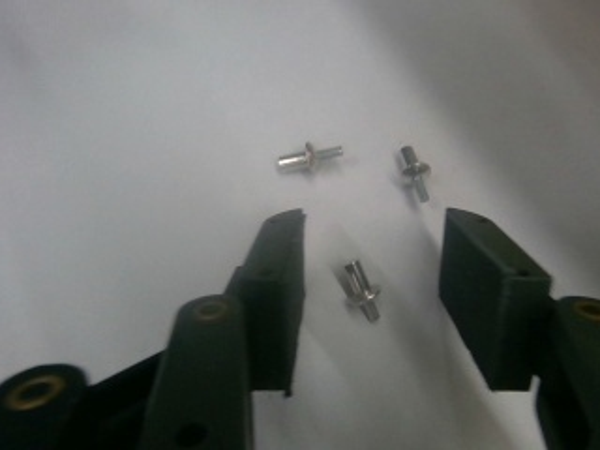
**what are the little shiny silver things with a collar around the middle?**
small metal pins

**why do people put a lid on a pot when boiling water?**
it keeps the heat in so the water boils faster.

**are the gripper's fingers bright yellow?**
no, they're black or very dark

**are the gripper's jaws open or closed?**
open

**How far is the surface at (297, 171) from me, looking through this camera?**
approximately 124mm

